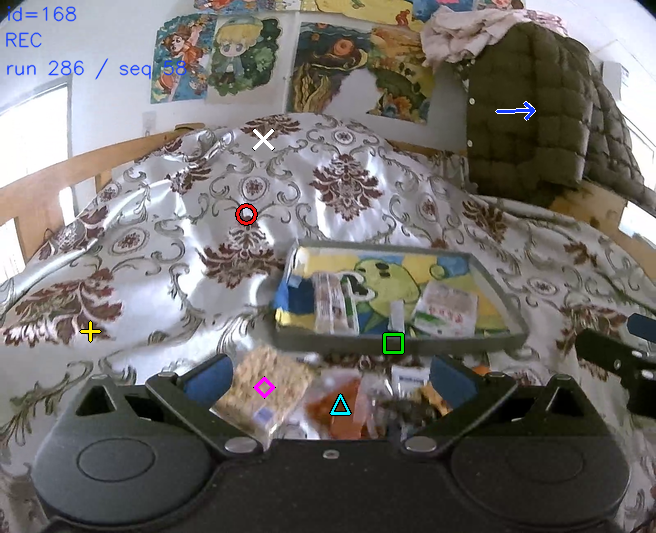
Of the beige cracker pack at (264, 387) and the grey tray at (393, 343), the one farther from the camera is the grey tray.
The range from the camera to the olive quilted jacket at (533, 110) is 23.3 inches.
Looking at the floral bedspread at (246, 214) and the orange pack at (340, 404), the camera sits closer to the orange pack.
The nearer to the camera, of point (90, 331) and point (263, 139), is point (90, 331).
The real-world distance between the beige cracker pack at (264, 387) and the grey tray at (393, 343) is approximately 6.3 inches.
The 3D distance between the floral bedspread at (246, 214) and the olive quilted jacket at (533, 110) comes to 30.5 inches.
